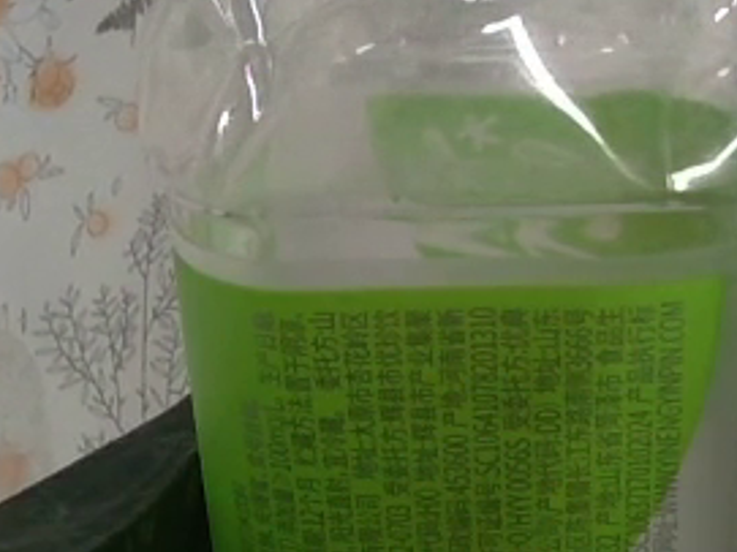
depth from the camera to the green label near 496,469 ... 0.078 m
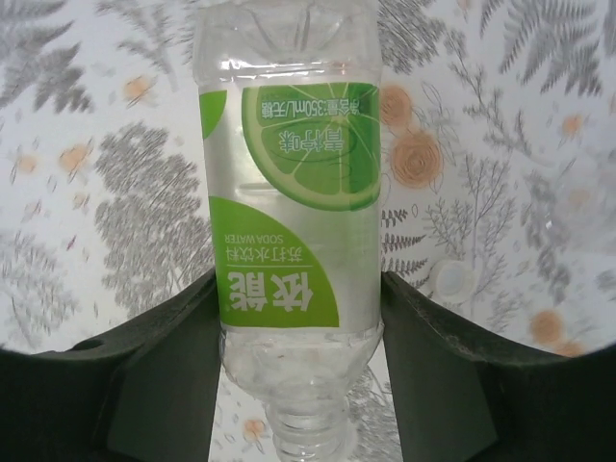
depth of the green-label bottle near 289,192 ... 0.109 m
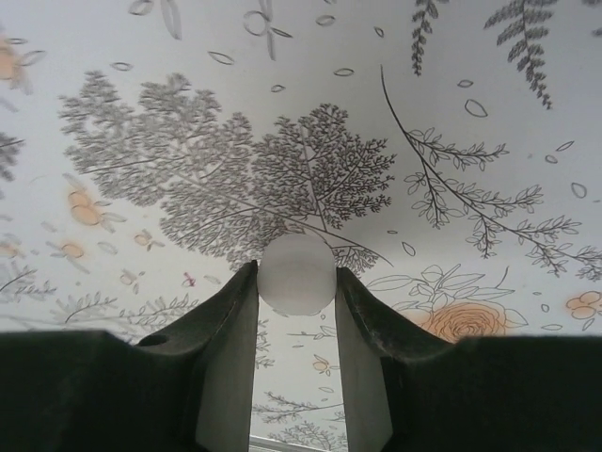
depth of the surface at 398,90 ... 0.116 m
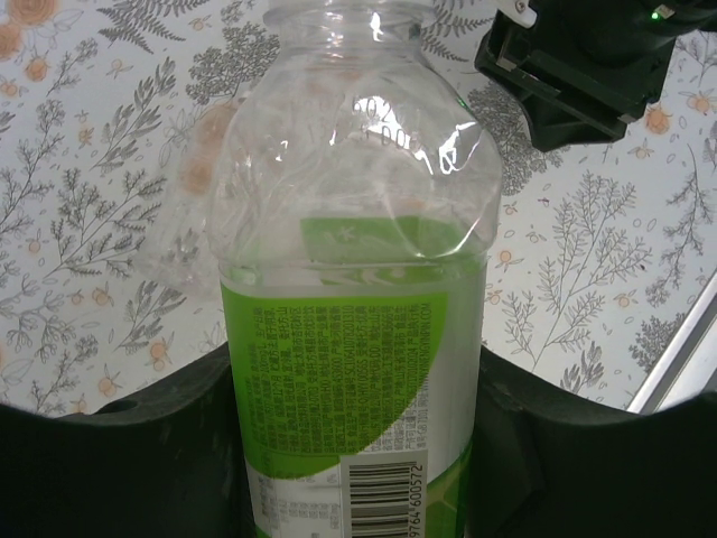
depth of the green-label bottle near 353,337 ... 0.076 m
